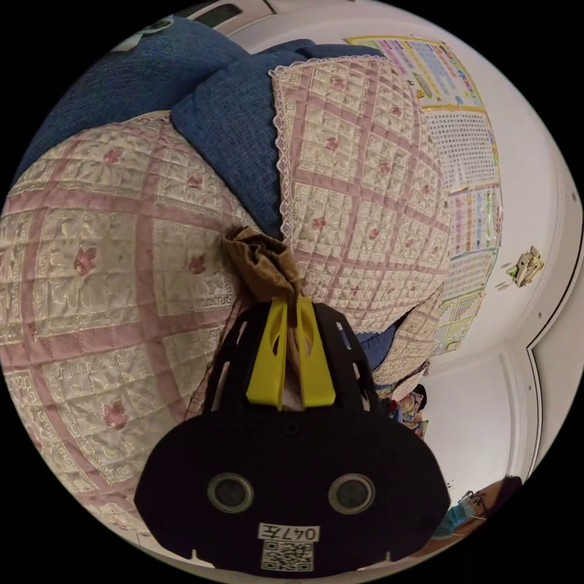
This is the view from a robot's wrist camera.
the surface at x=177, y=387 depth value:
25.3 cm
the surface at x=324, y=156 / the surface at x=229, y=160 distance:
27.6 cm
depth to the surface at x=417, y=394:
309.9 cm
